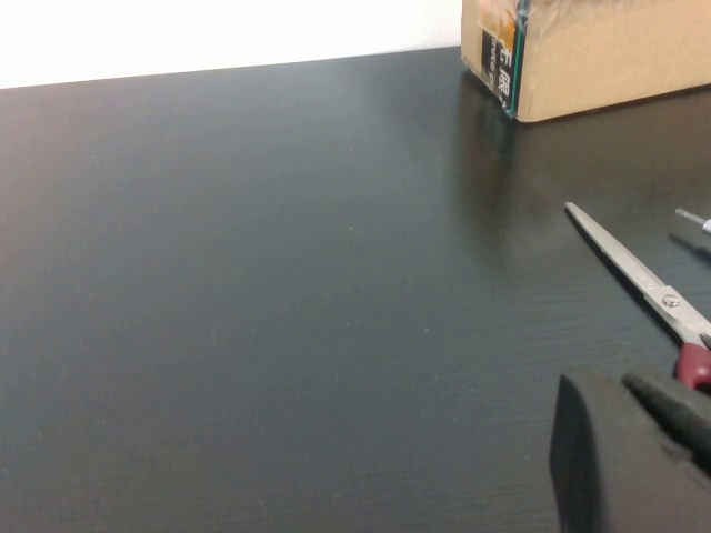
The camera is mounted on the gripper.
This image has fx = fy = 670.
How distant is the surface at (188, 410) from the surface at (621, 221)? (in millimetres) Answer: 253
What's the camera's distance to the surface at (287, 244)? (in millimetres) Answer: 380
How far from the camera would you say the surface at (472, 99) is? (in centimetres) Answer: 50.3
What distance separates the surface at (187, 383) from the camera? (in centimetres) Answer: 30.6
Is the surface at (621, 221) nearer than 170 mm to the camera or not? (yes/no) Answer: No.
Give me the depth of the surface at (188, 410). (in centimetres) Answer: 29.4
